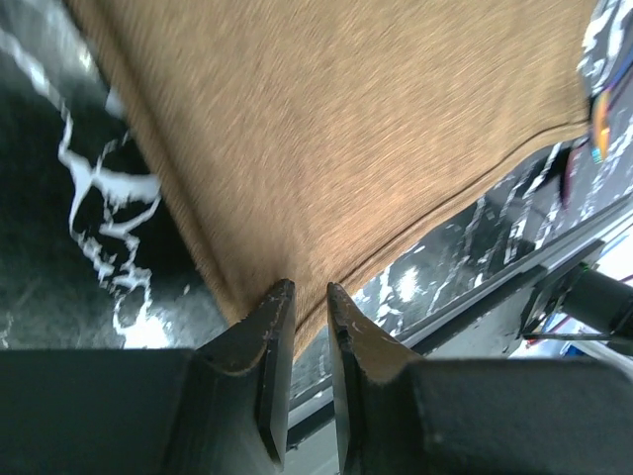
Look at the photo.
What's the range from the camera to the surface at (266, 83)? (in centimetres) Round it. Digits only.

11

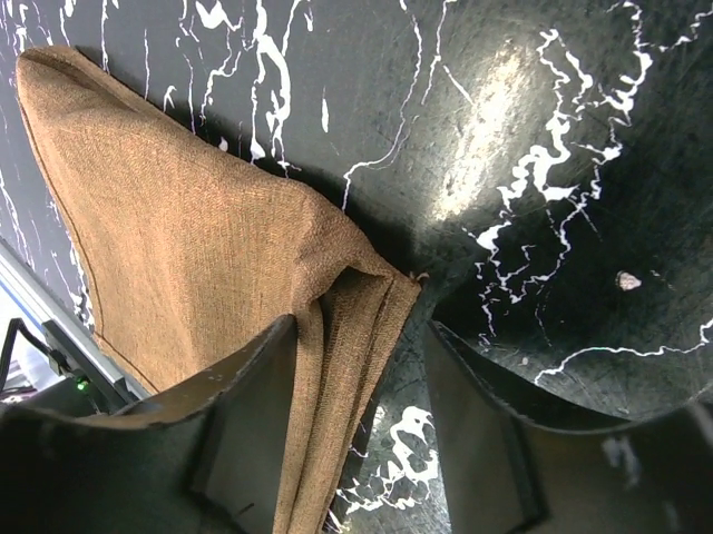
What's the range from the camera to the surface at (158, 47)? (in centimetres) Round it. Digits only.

18

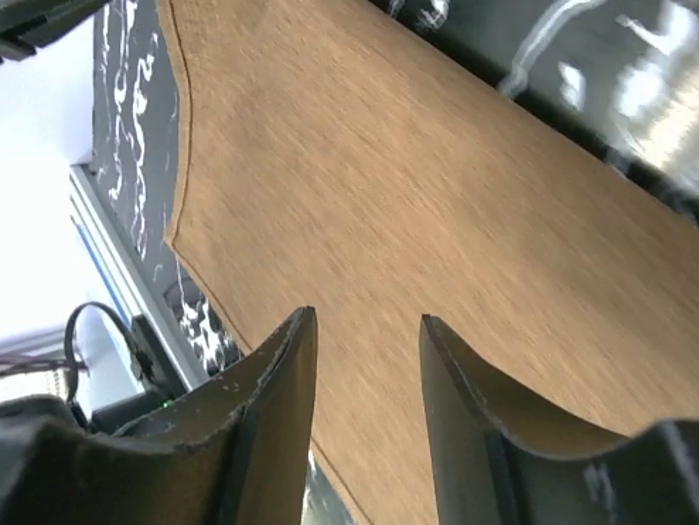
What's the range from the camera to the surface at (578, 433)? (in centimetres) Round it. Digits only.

7

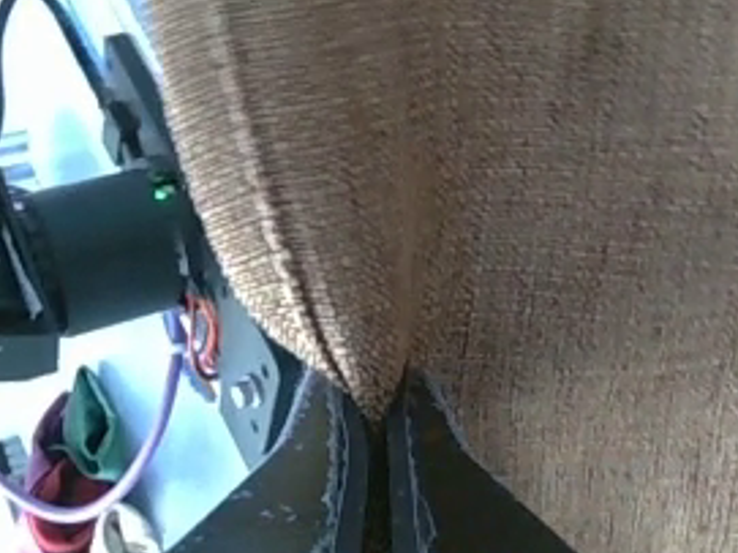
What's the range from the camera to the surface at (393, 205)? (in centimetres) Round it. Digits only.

14

